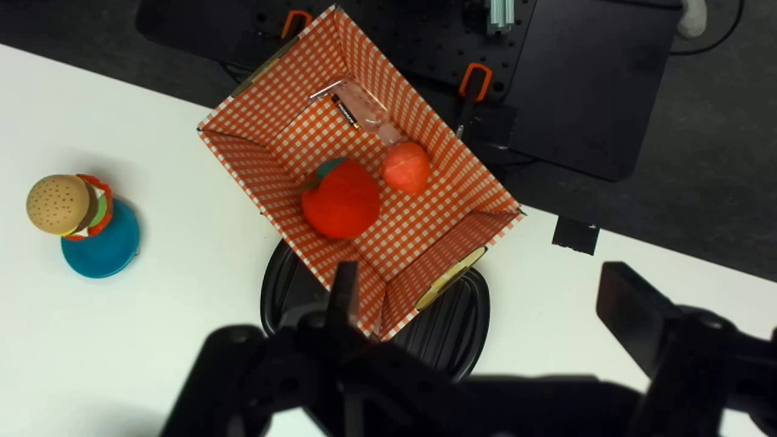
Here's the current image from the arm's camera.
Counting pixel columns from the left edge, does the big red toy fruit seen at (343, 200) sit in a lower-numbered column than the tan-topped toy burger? no
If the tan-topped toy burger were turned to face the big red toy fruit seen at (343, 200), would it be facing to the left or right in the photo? right
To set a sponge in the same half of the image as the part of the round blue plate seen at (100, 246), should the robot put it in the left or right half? left
